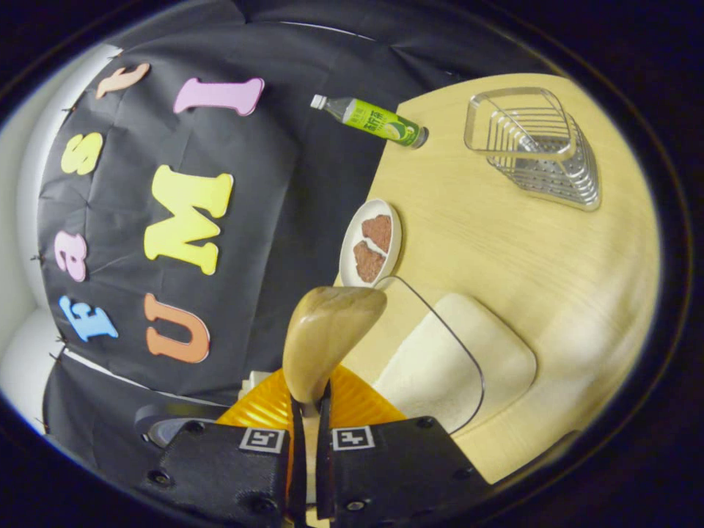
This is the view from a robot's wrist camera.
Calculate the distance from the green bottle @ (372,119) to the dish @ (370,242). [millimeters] I get 276 mm.
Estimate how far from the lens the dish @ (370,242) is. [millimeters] The camera is 490 mm from the dish @ (370,242).
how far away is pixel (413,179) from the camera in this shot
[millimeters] Roughly 420 mm.
